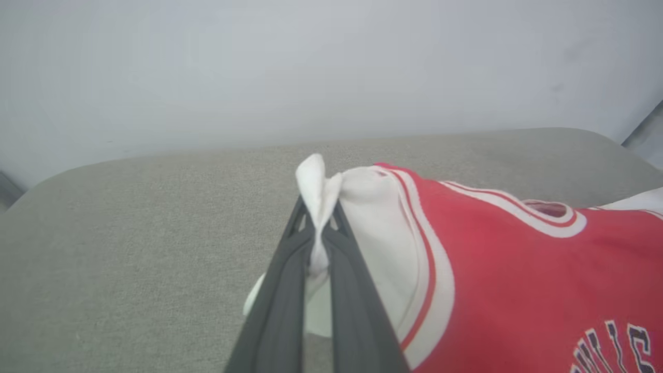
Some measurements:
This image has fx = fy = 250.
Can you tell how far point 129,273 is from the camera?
It's 0.248 m away.
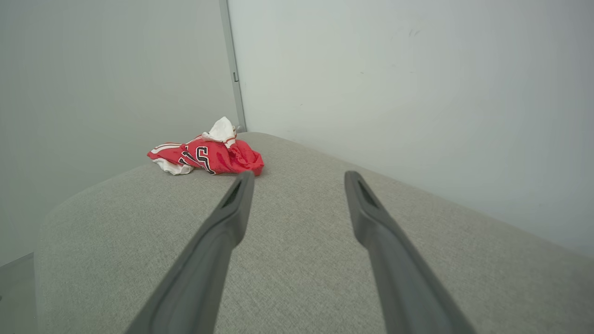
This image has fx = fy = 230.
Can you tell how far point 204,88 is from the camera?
It's 0.856 m away.
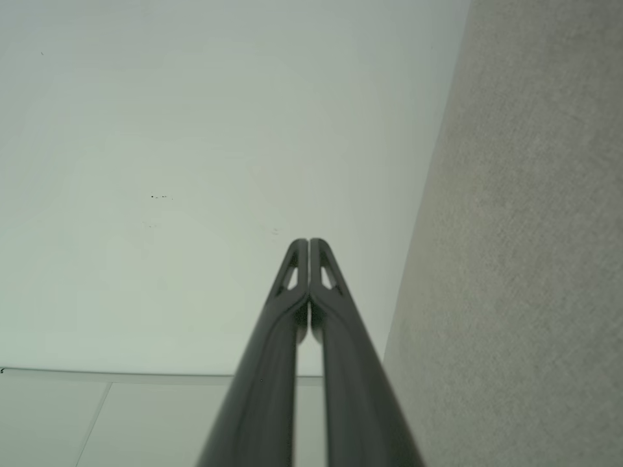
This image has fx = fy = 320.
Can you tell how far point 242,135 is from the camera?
It's 0.591 m away.
